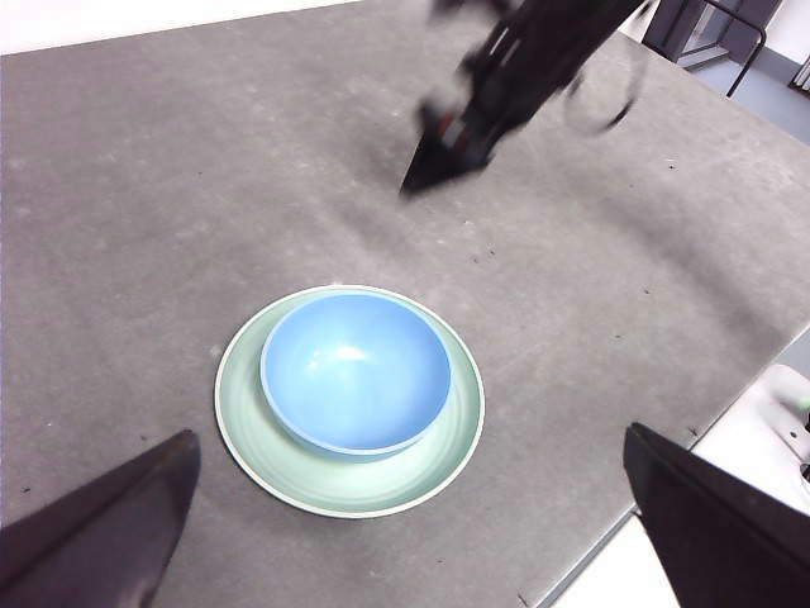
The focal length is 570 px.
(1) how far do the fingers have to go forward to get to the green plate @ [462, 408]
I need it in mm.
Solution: 294 mm.
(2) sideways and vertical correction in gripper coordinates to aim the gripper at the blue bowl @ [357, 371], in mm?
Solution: 47 mm to the left, 142 mm down.
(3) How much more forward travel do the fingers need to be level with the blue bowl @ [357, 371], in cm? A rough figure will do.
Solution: 31 cm.
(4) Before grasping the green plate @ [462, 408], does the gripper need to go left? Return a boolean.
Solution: False
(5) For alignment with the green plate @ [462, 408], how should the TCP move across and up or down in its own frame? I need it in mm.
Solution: 37 mm to the right, 166 mm down.
